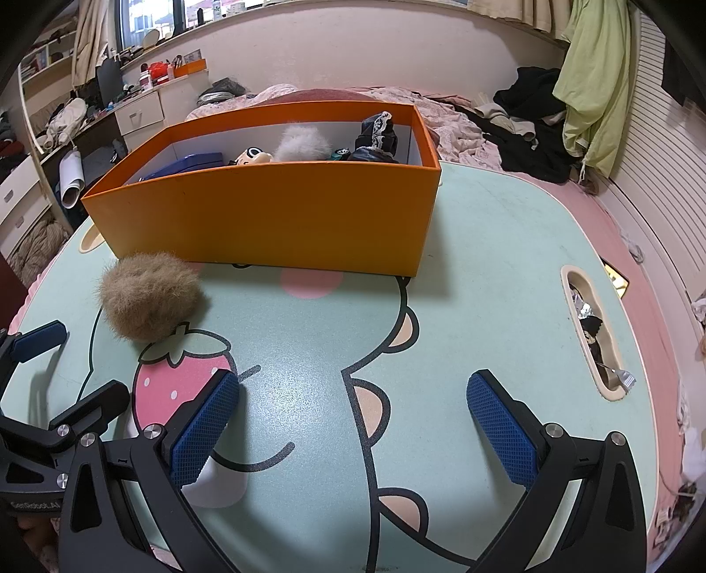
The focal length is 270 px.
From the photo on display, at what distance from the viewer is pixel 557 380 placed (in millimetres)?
115

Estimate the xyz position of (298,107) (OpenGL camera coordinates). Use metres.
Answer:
(-0.045, 0.164, -0.188)

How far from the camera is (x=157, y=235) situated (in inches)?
5.84

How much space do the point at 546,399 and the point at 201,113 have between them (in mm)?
1215

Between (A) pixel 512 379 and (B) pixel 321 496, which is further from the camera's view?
(A) pixel 512 379

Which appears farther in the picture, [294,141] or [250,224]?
[294,141]

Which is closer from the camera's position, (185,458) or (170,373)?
(185,458)

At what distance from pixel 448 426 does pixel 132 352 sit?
7.13 inches

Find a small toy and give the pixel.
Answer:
[251,156]

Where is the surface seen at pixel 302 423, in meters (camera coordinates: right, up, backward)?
(-0.021, -0.054, -0.109)

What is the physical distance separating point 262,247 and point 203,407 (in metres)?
0.097

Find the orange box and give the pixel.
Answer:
(273, 211)

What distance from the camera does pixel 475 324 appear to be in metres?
0.138

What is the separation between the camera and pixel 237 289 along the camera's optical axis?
0.154 meters

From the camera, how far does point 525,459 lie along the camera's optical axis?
0.063 m

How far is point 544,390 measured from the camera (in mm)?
113

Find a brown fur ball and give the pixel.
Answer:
(150,302)

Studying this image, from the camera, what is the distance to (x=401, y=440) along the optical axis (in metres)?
0.104

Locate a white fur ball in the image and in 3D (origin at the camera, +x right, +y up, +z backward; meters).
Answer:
[304, 143], at (-0.038, 0.129, -0.198)

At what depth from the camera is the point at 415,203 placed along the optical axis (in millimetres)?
117
